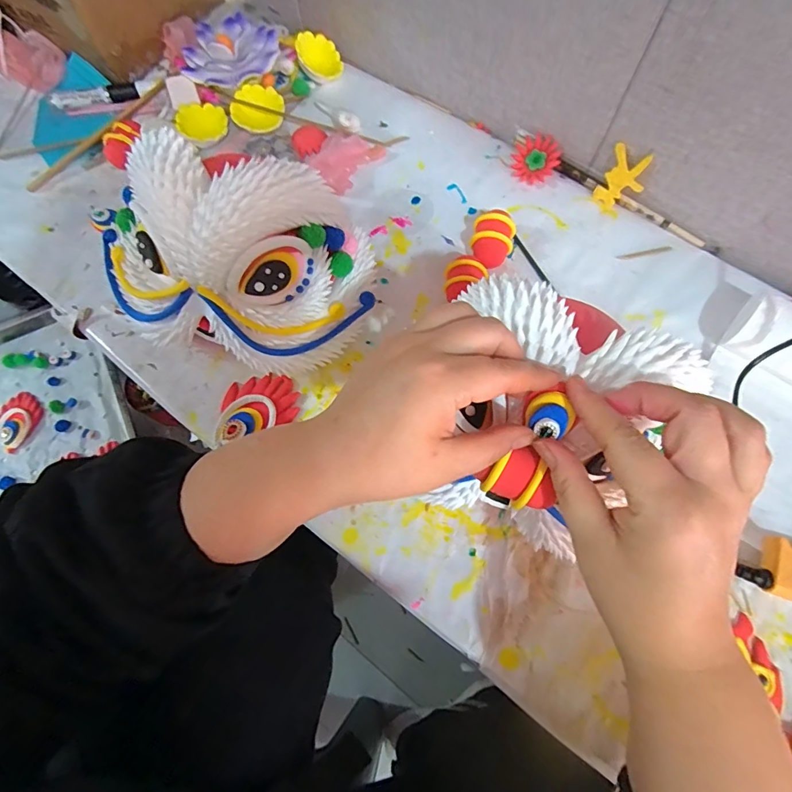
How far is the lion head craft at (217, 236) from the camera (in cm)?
34.9
